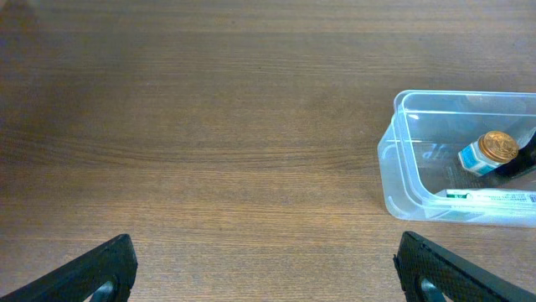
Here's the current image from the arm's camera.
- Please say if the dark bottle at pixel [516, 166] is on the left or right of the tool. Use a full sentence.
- Relative to my fingers, the dark bottle at pixel [516, 166] is on my right.
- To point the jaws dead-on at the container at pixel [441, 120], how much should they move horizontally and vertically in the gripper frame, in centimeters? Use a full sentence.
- The sideways and vertical offset from the gripper's axis to the container at pixel [441, 120] is 21.1 cm right and 3.8 cm down.
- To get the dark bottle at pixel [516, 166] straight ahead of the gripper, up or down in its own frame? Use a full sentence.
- To aim directly at the dark bottle at pixel [516, 166], the end effector must shift, in its own frame, down.
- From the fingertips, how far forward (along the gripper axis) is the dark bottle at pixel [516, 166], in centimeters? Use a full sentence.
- Measured along the approach axis, the fingertips are short of the dark bottle at pixel [516, 166] by 22.0 cm.
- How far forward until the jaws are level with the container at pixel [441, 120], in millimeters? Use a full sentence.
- For the fingertips to be even with the container at pixel [441, 120], the arm must advance 242 mm.
